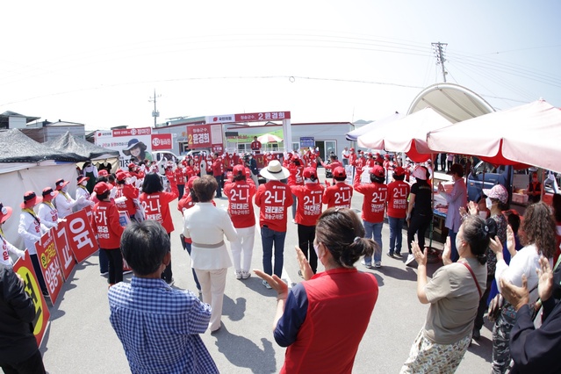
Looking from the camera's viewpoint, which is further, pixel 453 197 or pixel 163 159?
pixel 163 159

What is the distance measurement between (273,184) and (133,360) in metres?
3.62

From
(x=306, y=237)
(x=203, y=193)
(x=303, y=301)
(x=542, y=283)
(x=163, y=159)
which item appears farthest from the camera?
(x=163, y=159)

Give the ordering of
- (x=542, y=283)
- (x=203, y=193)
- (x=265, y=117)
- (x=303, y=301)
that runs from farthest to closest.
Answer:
(x=265, y=117), (x=203, y=193), (x=542, y=283), (x=303, y=301)

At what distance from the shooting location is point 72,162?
10.4 metres

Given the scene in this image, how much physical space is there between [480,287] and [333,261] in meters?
1.38

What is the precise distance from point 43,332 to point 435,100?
1087 cm

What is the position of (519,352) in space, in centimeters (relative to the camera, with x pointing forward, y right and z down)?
(172, 122, 85)

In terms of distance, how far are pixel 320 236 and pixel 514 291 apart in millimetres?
1336

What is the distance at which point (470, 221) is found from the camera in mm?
2576

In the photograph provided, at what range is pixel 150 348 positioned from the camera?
183 centimetres

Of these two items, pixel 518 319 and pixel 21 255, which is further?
pixel 21 255

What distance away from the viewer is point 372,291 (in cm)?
186

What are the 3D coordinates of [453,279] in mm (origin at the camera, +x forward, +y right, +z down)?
(2424, 1244, 666)

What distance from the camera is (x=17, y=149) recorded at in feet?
26.2

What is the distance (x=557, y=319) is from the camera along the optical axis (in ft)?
5.28

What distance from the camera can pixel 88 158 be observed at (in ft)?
36.2

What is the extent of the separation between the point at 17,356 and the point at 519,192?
34.5ft

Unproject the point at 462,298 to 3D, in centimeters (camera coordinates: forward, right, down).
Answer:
(243, 131, 81)

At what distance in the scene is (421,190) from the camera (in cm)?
632

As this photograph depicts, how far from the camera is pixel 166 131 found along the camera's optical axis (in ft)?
125

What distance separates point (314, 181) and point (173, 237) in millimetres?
4715

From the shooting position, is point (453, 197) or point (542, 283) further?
point (453, 197)
